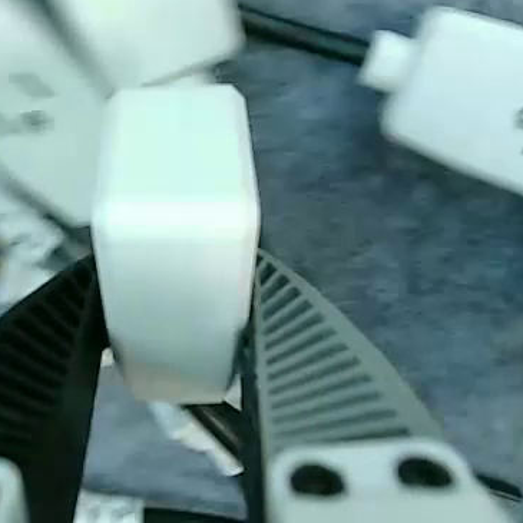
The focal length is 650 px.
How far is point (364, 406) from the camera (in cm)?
8.9
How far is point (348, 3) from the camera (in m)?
0.15
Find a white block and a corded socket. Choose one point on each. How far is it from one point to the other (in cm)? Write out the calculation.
White block: pixel (174, 195), depth ≈ 9.6 cm
Corded socket: pixel (513, 108), depth ≈ 13.0 cm
Difference across the image ≈ 7.0 cm
Depth difference = 13.0 − 9.6 = 3.4 cm
Total distance = √(difference across the image² + depth difference²) = √(7.0² + 3.4²) = 7.8 cm
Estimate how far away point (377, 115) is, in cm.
15.7
